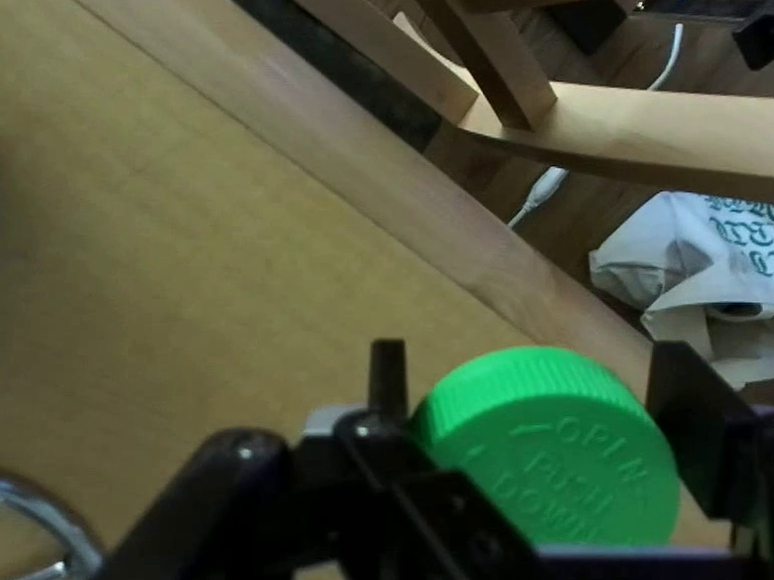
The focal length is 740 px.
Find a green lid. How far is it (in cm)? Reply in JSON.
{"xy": [553, 461], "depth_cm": 15.2}
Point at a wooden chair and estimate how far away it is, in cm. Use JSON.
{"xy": [698, 128], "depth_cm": 34.4}
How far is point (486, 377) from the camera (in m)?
0.156
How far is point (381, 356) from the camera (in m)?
0.152
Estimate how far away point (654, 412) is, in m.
0.162
